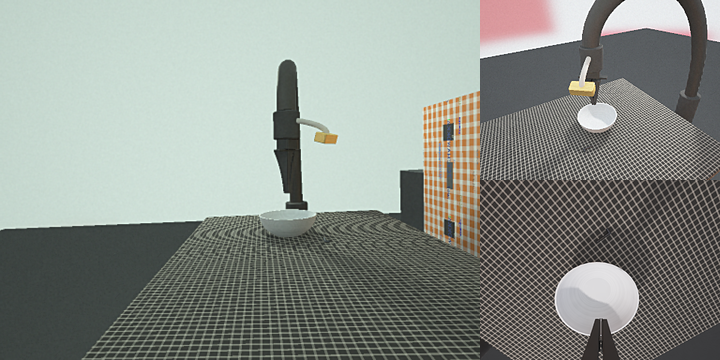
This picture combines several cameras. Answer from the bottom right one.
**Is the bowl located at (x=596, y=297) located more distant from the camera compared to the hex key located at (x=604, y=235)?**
yes

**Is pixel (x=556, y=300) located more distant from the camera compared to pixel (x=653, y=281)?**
no

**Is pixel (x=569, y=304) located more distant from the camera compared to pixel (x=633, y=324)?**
no

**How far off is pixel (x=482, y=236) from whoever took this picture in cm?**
22.1

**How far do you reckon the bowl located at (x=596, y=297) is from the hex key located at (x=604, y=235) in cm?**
13.6

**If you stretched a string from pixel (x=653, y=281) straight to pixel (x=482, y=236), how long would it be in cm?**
36.3

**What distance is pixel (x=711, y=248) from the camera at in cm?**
23.9

